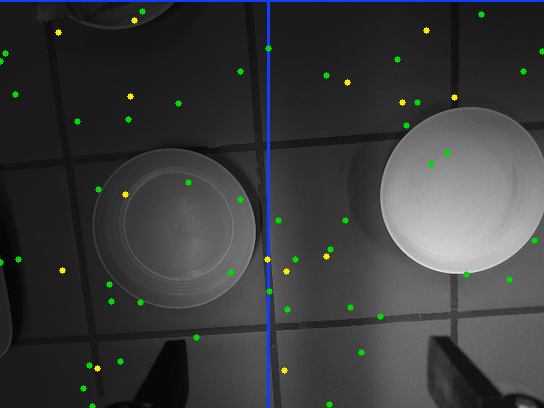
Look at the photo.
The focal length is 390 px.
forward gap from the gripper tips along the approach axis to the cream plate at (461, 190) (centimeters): 33.9
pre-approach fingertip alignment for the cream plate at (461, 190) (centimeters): 21.7 to the right, 3.9 up
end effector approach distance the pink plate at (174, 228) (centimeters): 34.7
